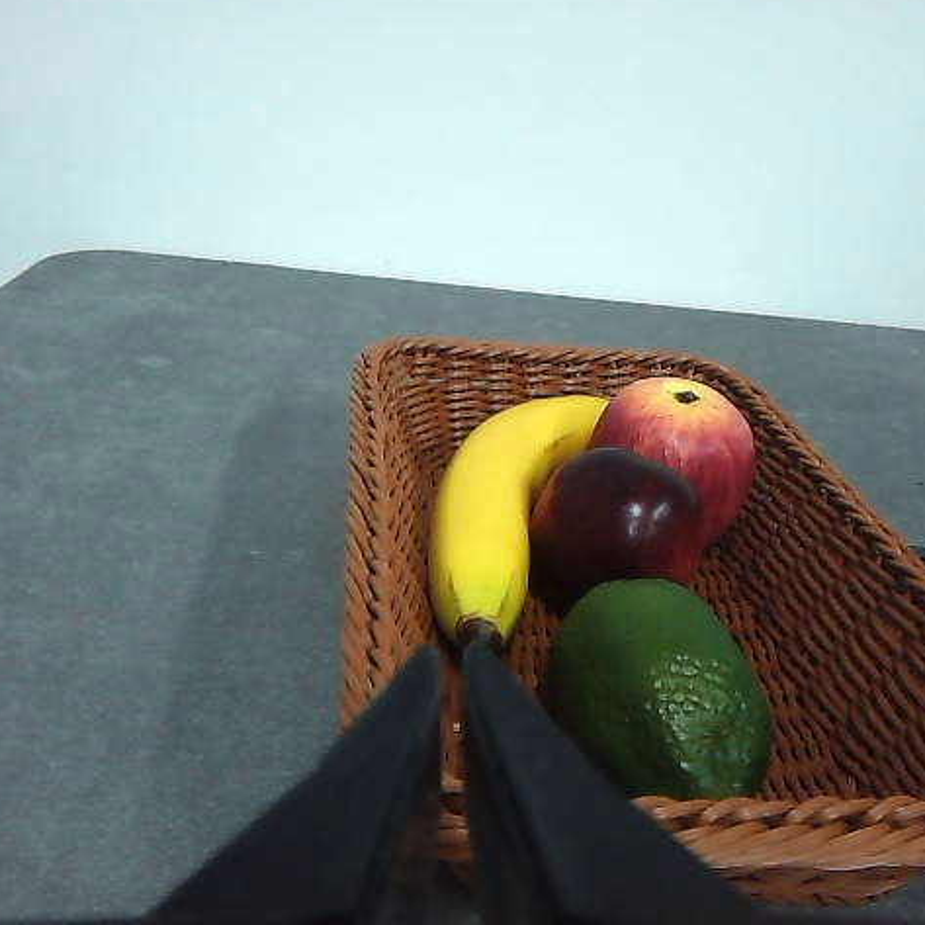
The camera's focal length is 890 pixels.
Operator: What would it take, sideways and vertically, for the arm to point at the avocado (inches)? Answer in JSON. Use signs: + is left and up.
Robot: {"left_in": -2.1, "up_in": -2.8}
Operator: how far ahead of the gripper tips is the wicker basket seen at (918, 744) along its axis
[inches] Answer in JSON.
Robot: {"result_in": 4.5}
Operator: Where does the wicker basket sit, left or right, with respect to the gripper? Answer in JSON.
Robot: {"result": "right"}
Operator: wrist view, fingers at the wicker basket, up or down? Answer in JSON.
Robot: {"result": "down"}
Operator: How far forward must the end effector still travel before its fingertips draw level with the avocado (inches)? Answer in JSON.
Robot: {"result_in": 3.8}
